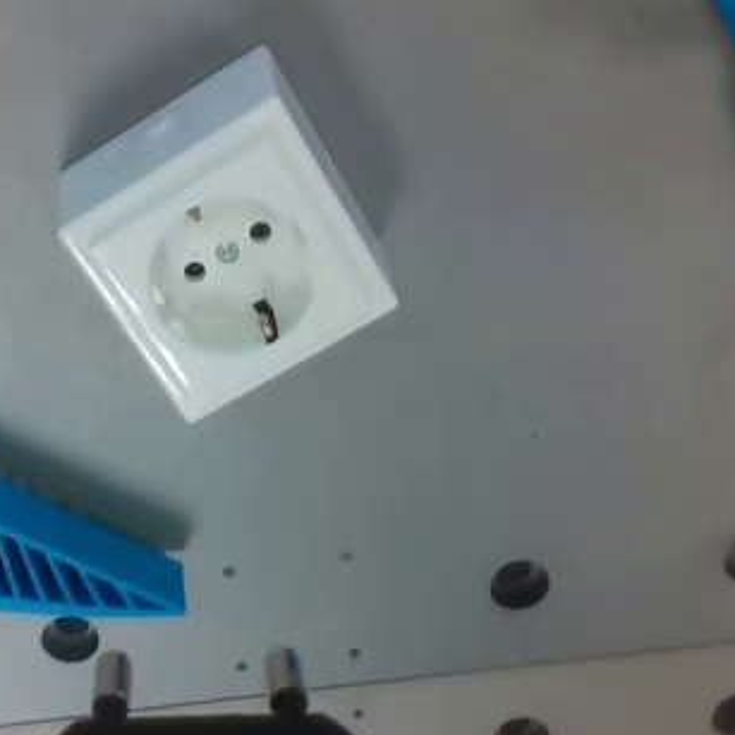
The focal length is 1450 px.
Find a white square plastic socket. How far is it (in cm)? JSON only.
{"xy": [216, 228], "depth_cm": 35.1}
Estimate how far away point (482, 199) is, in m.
0.388
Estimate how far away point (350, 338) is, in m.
0.406
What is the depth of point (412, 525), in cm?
43.6
